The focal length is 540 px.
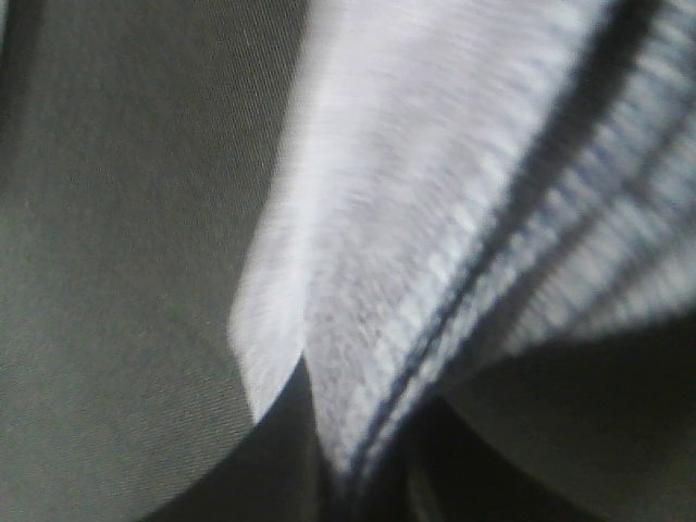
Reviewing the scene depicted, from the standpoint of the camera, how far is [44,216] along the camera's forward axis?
0.362 meters

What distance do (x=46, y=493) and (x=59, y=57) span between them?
11.38 inches

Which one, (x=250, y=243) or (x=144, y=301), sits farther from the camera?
(x=144, y=301)

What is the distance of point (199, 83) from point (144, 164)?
60 mm

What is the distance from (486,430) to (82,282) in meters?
0.262

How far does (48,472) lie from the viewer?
0.371 metres

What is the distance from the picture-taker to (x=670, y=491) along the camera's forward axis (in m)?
0.174

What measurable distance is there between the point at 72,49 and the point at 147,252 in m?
0.137

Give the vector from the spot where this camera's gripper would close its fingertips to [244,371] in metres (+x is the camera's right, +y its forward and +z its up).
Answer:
(-0.051, 0.148, -0.032)

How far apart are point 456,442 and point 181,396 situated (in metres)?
0.249

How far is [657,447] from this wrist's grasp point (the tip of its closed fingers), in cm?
11.6

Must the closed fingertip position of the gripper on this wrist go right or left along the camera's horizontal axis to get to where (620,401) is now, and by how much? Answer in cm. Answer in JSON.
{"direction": "right", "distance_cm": 8.7}

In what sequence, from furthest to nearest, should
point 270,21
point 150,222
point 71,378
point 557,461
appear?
point 71,378
point 150,222
point 270,21
point 557,461

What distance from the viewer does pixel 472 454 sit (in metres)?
0.075

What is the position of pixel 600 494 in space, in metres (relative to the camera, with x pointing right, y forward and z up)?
(0.084, 0.182, -0.084)

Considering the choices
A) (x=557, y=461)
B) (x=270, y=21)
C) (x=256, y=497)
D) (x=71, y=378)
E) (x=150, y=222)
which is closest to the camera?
(x=256, y=497)

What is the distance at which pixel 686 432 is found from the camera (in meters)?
0.170

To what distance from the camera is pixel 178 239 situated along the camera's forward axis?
29.0cm

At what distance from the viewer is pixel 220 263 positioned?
274 mm

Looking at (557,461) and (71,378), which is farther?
(71,378)

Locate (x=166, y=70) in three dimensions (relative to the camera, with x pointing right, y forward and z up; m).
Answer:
(-0.094, 0.285, 0.090)

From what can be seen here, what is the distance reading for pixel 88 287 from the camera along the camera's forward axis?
338mm

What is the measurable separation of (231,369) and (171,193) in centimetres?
9.8

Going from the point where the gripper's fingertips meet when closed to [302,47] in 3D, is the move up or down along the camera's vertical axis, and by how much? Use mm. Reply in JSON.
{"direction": "up", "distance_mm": 116}

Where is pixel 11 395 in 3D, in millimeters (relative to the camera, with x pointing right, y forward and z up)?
(-242, 394, -110)

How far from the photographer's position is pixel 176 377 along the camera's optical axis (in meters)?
0.298

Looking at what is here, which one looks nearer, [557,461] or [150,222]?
[557,461]
